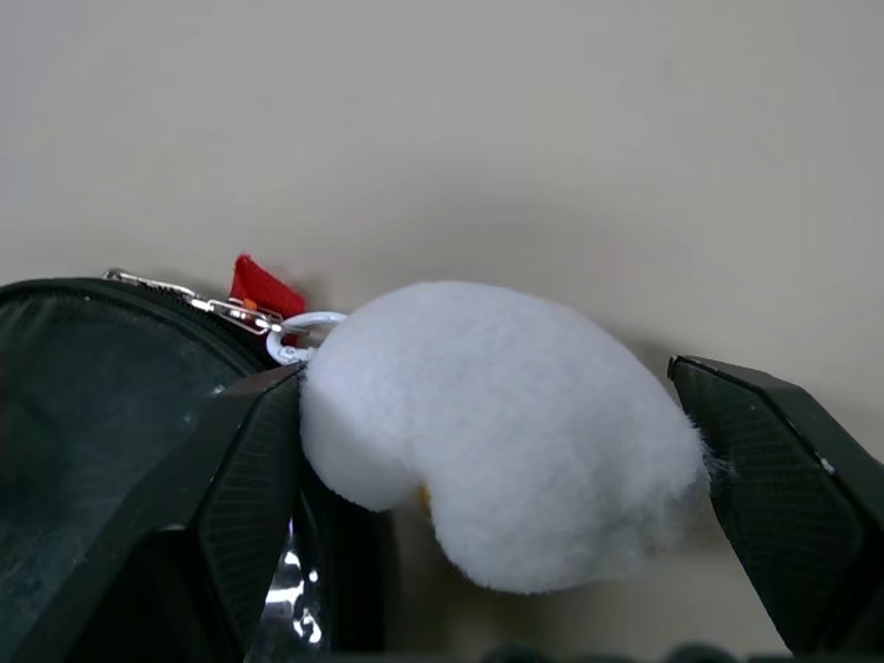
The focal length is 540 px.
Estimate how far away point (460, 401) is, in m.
0.077
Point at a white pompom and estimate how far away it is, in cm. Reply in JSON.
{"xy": [504, 430], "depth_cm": 7.3}
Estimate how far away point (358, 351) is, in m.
0.086
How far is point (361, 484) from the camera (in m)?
0.084
